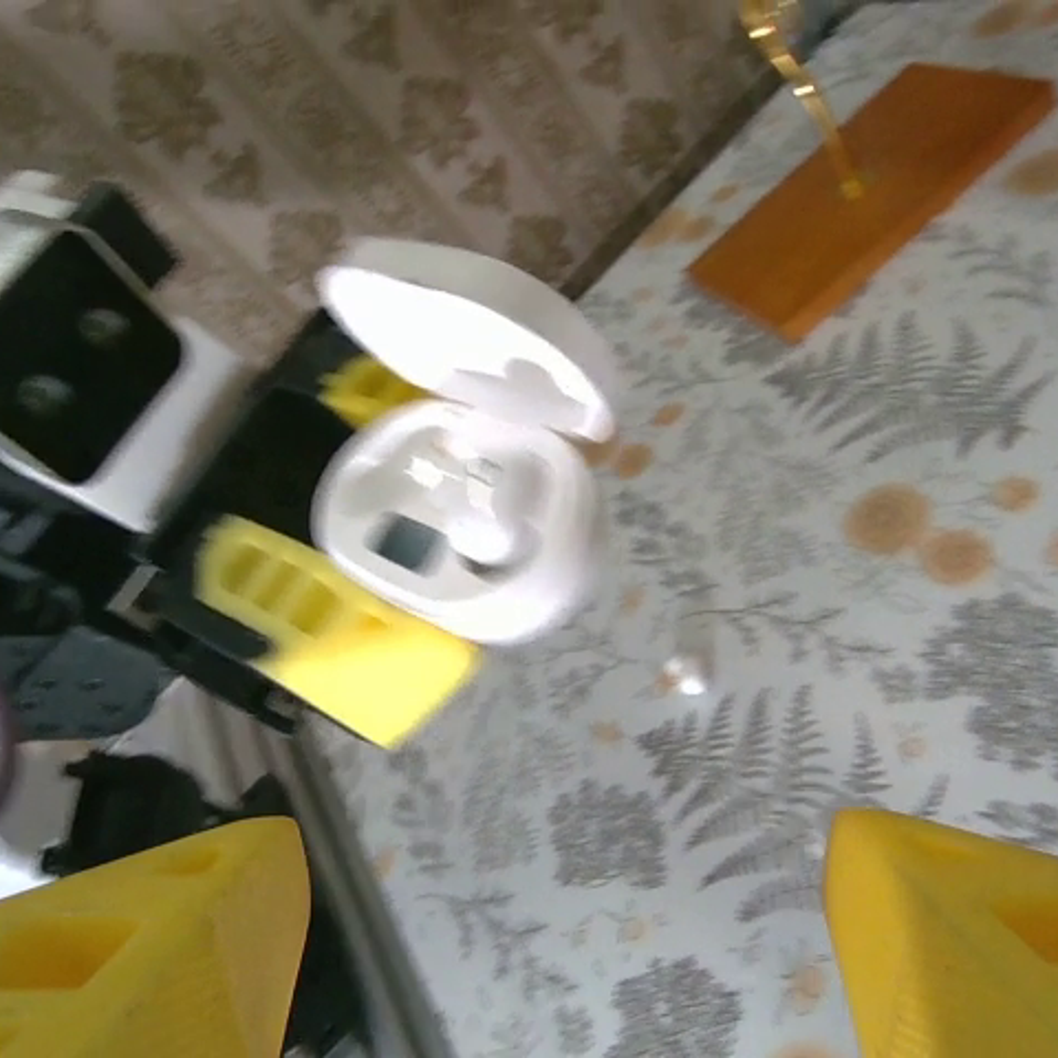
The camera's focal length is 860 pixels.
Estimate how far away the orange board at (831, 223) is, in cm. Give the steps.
Actual size ≈ 21.7 cm
Endpoints: (739, 309), (995, 73)
Size in the image = √((995 − 739)² + (309 − 73)²) = 348 px
Depth = focal length × actual size ÷ size in the image = 860 × 21.7 ÷ 348 = 53.6 cm
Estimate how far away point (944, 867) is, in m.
0.076
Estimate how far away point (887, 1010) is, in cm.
7.9
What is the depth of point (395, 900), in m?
0.460
